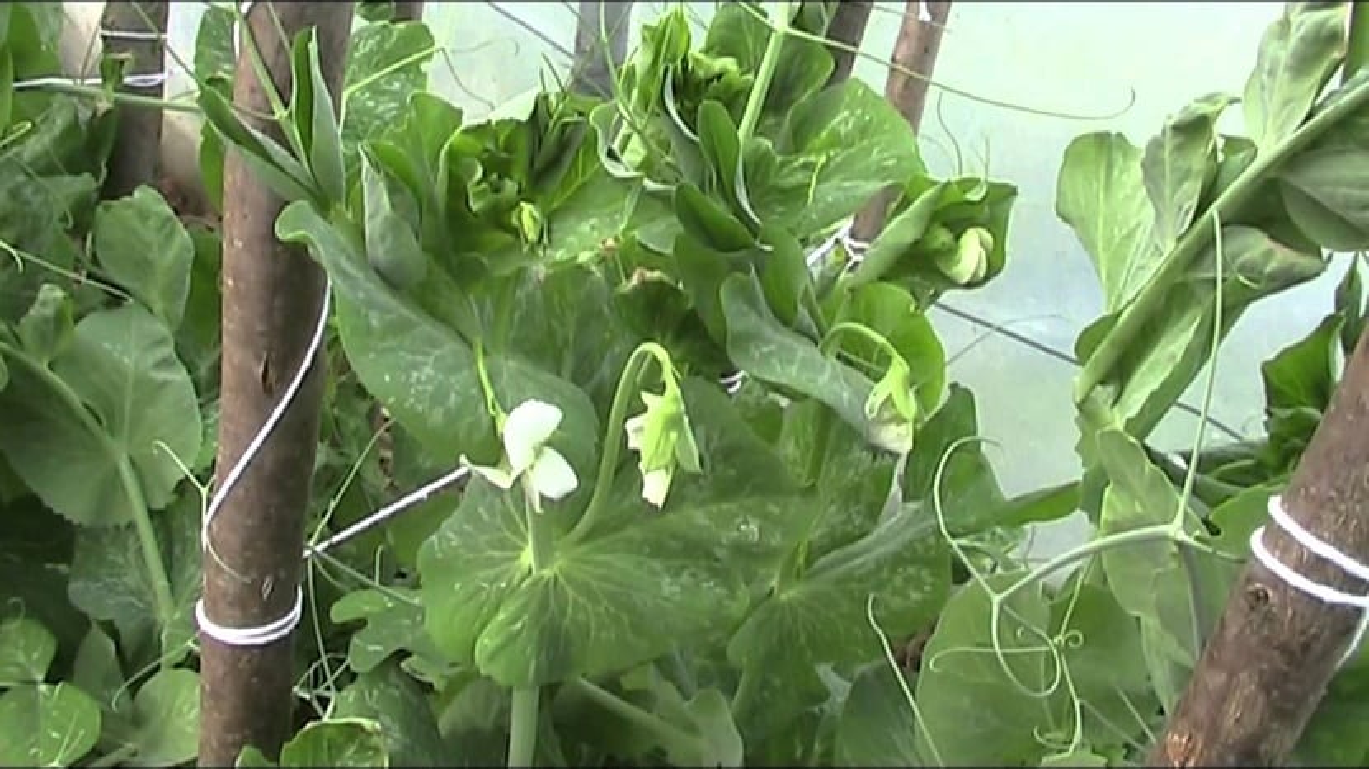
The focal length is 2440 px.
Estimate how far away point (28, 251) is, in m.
0.704
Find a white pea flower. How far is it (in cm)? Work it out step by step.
Pixel: (662, 443)
Opposite edges: (658, 507), (670, 382)
Size in pixels = sqrt((670 - 658)**2 + (507 - 382)**2) = 126 px
Physical size ~ 2.7 cm
Depth = focal length * physical size / size in pixels = 2440 * 2.7 / 126 = 52.3 cm
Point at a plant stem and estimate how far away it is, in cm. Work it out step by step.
Pixel: (616, 434)
Opposite edges: (578, 540), (649, 342)
Size in pixels = sqrt((649 - 578)**2 + (540 - 342)**2) = 210 px
Physical size ~ 4.8 cm
Depth = focal length * physical size / size in pixels = 2440 * 4.8 / 210 = 55.8 cm
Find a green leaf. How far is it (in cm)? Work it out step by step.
Pixel: (611, 566)
Opposite edges: (429, 632), (795, 494)
Size in pixels = sqrt((795 - 429)**2 + (632 - 494)**2) = 391 px
Physical size ~ 9.2 cm
Depth = focal length * physical size / size in pixels = 2440 * 9.2 / 391 = 57.4 cm
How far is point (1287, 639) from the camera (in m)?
0.540
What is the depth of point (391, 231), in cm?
54.5
